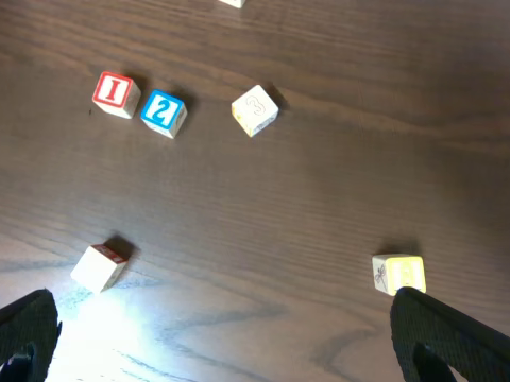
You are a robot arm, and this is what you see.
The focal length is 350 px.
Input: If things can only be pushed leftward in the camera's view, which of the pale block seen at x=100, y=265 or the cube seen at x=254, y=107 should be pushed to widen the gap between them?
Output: the pale block
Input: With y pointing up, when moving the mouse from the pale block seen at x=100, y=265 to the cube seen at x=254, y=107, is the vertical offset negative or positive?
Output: positive
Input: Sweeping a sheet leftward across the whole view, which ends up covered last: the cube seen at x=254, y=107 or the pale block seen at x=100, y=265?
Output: the pale block
